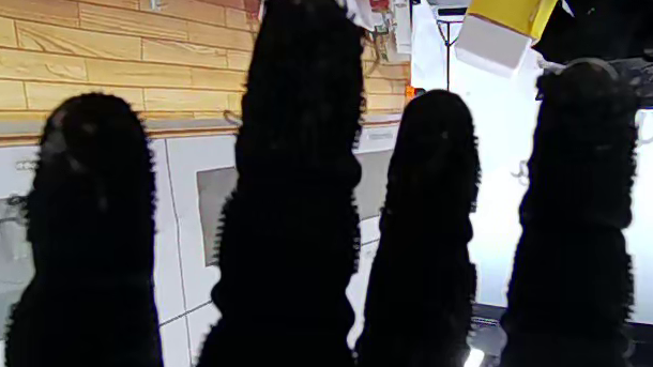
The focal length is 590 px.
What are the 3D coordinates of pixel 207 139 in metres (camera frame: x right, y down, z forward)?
(-0.154, -0.058, 0.767)

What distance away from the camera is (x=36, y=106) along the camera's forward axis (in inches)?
22.04

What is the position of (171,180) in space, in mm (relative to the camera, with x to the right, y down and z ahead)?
(-184, -5, 709)

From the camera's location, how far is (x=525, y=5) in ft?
1.566

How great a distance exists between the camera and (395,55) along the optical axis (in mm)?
1098

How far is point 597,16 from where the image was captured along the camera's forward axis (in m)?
0.450

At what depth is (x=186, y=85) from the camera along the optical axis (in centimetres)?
73.6

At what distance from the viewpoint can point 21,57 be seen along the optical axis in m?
0.548

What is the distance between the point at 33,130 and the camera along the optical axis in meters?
0.557

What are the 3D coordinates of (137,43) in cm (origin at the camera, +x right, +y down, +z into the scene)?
(-21.3, -16.0, 66.9)

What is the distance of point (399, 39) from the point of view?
110.8cm

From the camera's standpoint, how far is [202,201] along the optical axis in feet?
2.490
